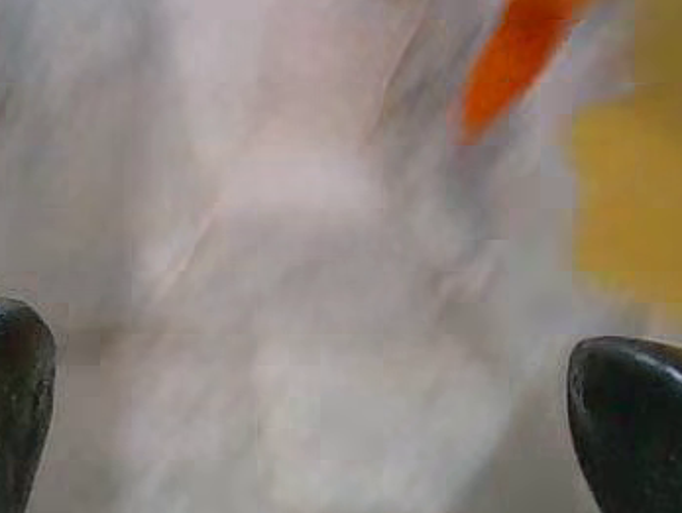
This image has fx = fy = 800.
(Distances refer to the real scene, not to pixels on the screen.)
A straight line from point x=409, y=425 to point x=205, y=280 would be 229 millimeters long.
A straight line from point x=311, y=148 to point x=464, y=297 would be 209 millimeters long.
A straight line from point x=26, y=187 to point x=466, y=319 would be 444 millimeters long.
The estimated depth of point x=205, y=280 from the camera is 735 millimeters.
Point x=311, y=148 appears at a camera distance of 793 millimeters.
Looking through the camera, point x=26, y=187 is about 761 millimeters away.
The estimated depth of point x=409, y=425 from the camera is 704 millimeters.
